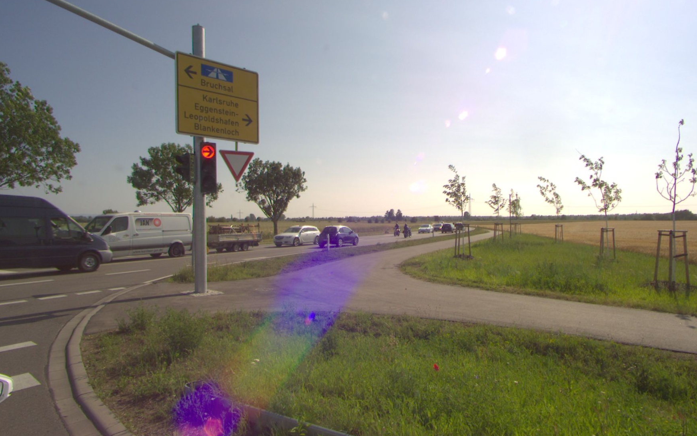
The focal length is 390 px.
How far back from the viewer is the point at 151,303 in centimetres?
796

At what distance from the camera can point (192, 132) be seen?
9.11 meters

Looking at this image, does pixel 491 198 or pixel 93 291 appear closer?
pixel 93 291

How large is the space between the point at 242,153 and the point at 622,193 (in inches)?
816

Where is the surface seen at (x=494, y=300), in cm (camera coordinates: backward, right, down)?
(-924, 348, 190)

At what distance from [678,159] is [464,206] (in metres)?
10.1

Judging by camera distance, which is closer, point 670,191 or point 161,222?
point 670,191

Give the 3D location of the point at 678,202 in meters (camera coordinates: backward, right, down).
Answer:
(-12.18, 10.51, -0.48)

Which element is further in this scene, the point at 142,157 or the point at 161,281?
the point at 142,157

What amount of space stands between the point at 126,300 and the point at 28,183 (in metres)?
32.3

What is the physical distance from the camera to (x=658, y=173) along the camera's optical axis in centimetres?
1204

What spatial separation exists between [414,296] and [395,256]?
1204 centimetres

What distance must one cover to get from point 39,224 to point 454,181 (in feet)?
59.4

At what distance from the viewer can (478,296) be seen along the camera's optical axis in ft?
32.3

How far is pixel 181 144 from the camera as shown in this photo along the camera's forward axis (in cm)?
3816

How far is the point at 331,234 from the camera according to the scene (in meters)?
27.1

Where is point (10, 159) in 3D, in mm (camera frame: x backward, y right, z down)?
(-28841, -24027, -3977)

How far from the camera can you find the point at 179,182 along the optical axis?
3943cm

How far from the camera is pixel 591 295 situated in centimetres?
1003

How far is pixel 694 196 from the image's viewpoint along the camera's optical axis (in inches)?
461

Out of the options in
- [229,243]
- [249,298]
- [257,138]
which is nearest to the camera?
[249,298]

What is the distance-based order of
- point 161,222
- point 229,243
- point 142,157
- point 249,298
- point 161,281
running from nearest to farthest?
point 249,298 < point 161,281 < point 161,222 < point 229,243 < point 142,157

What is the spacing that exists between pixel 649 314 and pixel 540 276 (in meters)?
3.88
